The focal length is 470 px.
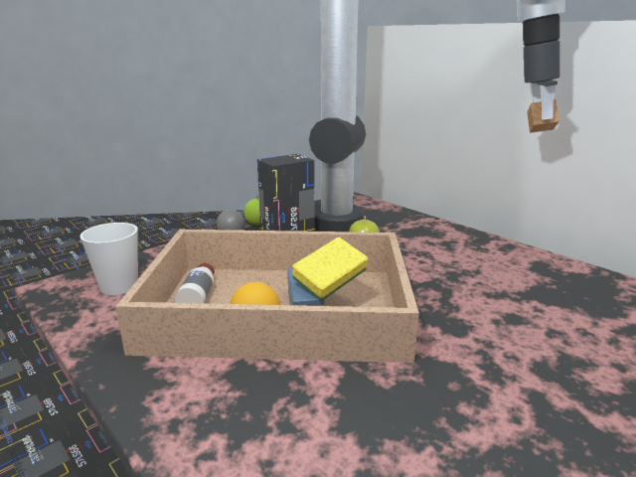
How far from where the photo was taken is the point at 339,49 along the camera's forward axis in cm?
88.0

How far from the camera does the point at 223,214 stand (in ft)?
3.151

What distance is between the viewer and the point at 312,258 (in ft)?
2.218

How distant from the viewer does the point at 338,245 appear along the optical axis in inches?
27.52

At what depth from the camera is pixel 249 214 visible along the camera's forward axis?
3.345 ft

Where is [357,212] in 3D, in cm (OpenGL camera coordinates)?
(8.6, 5.8, -102.9)

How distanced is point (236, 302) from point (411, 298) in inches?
9.22

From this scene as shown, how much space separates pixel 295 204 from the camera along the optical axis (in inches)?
36.23

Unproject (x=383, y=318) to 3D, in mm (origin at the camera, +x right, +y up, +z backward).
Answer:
(81, -100, -582)

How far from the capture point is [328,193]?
99.6 cm

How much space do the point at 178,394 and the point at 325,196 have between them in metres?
0.560

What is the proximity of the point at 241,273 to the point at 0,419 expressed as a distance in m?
1.241

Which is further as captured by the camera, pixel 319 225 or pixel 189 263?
pixel 319 225

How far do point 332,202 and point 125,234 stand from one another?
419 millimetres

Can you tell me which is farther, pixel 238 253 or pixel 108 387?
pixel 238 253

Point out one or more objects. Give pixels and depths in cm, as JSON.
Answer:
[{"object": "box", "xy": [286, 193], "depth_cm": 90.1}, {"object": "bottle", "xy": [196, 285], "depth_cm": 70.5}, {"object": "ball", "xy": [231, 221], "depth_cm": 95.1}, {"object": "cup", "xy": [112, 255], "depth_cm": 73.0}]

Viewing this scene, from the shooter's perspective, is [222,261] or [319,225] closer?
[222,261]

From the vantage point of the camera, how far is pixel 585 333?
668mm
